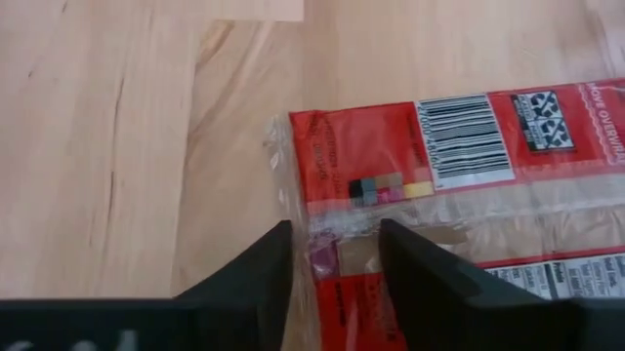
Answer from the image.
viewer distance to the spot at (441, 97) (millimetres) = 125
straight-line distance the spot at (441, 97) to the spot at (600, 162) (millimetres) = 57
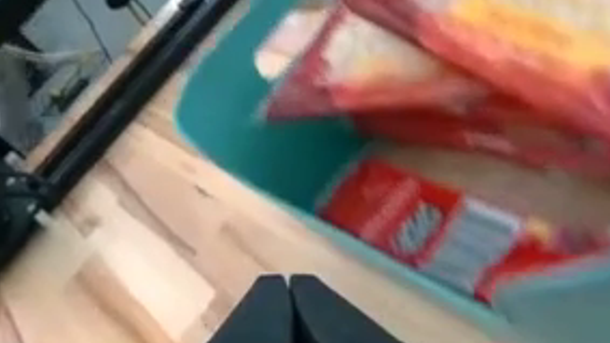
viewer distance to the spot at (462, 111) (millimetres) = 295
straight-line distance the spot at (462, 111) to the spot at (598, 50) (millimetres) = 65
